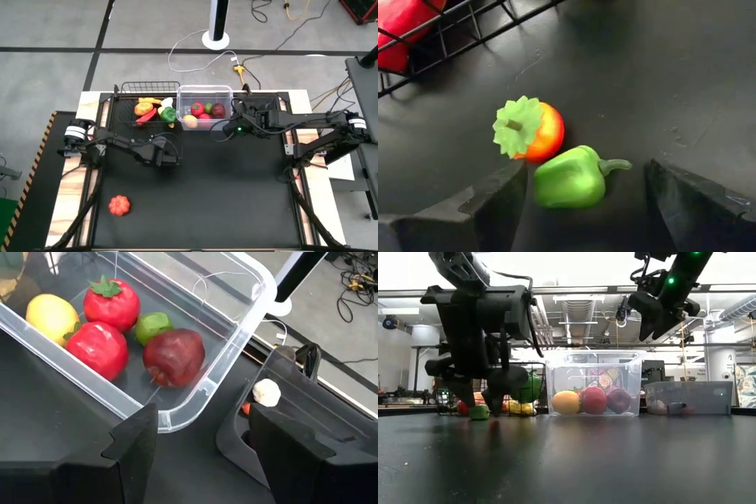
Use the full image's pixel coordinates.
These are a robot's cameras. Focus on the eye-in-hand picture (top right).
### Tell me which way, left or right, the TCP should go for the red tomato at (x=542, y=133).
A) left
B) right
A) left

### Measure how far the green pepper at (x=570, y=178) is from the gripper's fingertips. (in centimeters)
1.5 cm

